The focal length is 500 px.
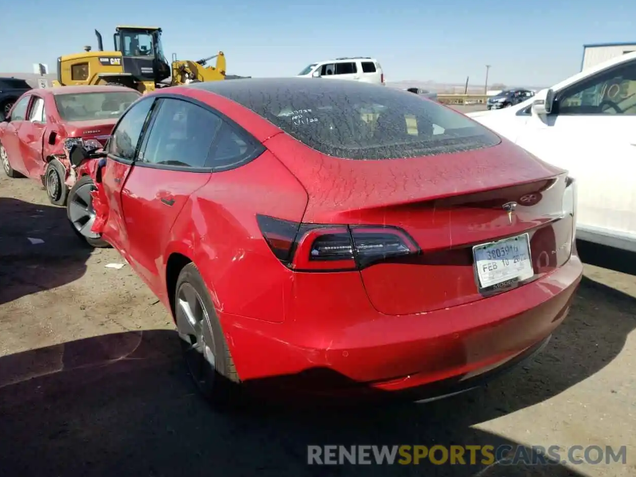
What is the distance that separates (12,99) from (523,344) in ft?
83.4

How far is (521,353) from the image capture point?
2.22 metres

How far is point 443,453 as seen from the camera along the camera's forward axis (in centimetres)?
229

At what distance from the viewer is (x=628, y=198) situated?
377 centimetres

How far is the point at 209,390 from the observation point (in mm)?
2519

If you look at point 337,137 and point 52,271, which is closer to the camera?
point 337,137

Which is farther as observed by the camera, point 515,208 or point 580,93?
point 580,93

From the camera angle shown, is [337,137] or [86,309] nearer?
[337,137]

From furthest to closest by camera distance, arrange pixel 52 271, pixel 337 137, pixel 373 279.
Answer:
pixel 52 271 → pixel 337 137 → pixel 373 279

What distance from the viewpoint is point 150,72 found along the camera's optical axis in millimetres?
18337

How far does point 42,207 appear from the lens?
6966mm

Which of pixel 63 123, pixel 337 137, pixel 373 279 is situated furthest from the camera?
pixel 63 123

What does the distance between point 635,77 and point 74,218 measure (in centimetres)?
533

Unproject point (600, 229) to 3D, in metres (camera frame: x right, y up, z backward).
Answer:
(2.24, 0.08, -3.95)

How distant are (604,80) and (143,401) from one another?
4258 mm

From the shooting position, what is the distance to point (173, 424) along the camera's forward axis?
247 cm

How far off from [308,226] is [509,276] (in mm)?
900

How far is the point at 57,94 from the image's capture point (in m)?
6.99

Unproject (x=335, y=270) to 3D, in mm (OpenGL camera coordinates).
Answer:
(65, -118, -1815)

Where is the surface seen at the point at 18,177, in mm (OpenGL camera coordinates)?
(-5399, 1092, -8962)

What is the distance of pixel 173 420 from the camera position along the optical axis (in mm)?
2501

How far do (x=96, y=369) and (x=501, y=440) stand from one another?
228cm

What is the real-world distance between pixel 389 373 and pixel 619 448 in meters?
1.27
